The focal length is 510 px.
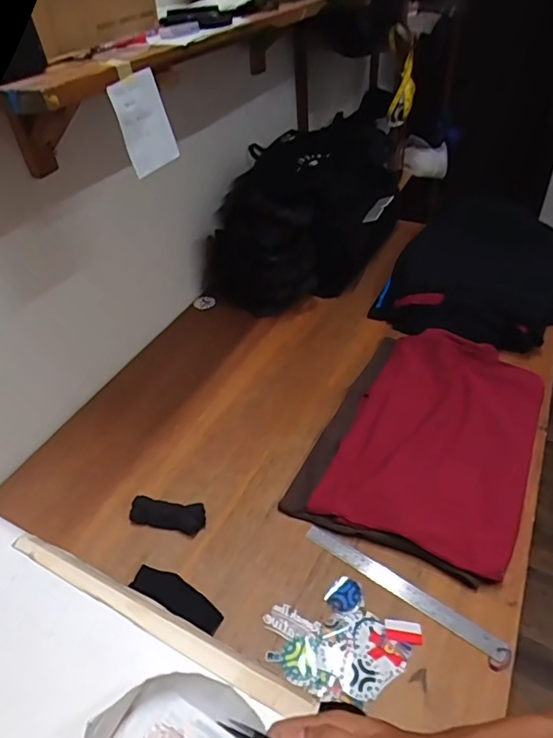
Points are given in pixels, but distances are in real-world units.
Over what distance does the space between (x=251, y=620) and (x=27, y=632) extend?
0.31 m

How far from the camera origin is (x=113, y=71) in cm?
57.8

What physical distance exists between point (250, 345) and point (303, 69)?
0.97 metres

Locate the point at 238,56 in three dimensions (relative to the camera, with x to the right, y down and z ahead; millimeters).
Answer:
(-97, -807, 1319)

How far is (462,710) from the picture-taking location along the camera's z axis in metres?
0.67

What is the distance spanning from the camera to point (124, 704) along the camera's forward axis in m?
0.50

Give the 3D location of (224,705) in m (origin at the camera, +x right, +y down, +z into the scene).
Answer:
(-0.052, 0.334, 0.507)

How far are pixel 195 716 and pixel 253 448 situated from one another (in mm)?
540

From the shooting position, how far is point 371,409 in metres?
1.08

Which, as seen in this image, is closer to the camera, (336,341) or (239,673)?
(239,673)

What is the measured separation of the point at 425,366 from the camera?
105.7 cm

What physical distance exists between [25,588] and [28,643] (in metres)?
0.07

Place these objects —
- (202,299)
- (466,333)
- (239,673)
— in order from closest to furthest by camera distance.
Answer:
(239,673) < (466,333) < (202,299)

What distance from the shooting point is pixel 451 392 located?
1.08m

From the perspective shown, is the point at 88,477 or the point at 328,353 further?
the point at 328,353

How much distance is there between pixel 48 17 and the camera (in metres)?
0.62

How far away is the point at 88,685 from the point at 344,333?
0.90m

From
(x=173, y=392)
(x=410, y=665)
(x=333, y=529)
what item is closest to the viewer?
(x=410, y=665)

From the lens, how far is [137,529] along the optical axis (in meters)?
0.88

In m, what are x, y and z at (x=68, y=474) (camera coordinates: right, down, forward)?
(-0.421, 0.213, 1.032)

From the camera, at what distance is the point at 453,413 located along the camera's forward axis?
43.15 inches

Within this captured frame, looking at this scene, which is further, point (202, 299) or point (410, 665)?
point (202, 299)

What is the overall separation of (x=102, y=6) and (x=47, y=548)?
716mm
